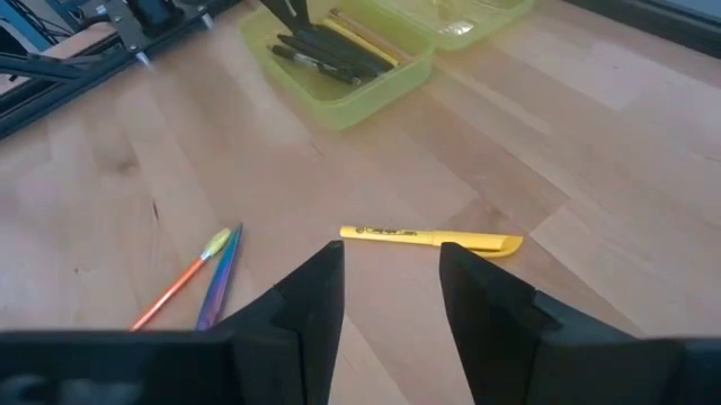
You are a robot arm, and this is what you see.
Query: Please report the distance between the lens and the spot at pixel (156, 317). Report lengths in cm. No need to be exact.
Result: ~30 centimetres
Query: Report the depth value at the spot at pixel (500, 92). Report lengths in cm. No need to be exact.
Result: ~35 centimetres
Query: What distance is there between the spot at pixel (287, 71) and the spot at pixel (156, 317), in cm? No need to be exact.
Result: ~30 centimetres
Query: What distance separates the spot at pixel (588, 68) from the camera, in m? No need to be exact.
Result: ~0.34 metres
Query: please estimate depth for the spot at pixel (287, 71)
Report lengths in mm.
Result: ~432 millimetres
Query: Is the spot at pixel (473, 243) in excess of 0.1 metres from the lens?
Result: yep
